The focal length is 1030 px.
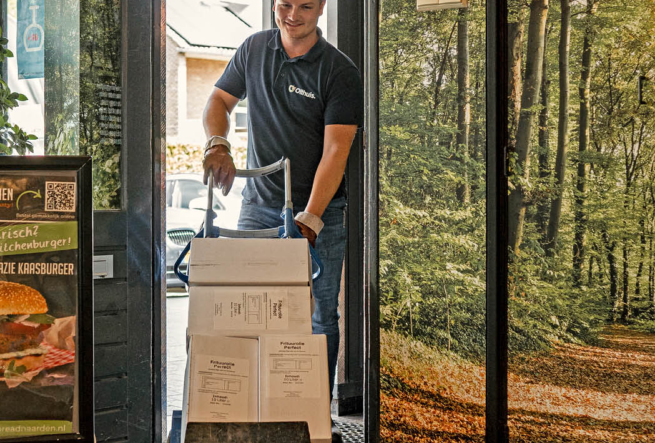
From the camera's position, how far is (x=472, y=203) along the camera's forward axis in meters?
3.30

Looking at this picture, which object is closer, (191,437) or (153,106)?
(191,437)

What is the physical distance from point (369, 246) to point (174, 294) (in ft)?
23.4

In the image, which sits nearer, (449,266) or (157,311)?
(449,266)

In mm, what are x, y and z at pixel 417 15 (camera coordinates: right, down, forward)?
(294, -679, 3405)

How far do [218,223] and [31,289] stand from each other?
8.50 metres

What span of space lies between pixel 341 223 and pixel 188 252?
93cm

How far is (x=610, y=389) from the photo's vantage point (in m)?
3.08

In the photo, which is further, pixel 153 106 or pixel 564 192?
pixel 153 106

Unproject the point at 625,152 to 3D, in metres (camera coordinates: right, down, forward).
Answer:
(0.87, -0.20, 3.05)

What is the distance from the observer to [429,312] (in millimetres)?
3401

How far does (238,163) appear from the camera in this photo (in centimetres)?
1613

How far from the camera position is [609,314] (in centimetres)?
309

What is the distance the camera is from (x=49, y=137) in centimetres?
371

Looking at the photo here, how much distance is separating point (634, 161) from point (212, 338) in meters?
1.35

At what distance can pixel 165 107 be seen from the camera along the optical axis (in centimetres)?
409

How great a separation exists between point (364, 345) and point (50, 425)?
1125 mm

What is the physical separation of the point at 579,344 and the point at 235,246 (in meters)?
1.09

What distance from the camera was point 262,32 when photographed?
14.0ft

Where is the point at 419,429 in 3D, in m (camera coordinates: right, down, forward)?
(0.30, 0.69, 3.42)

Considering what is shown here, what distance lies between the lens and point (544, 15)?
319cm
